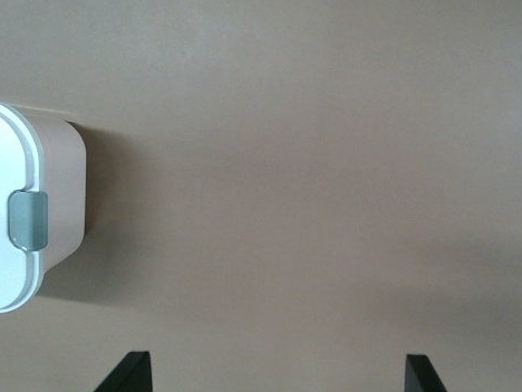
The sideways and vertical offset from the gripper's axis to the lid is 31.4cm to the left and 2.9cm up.
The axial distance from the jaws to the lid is 29.4cm.
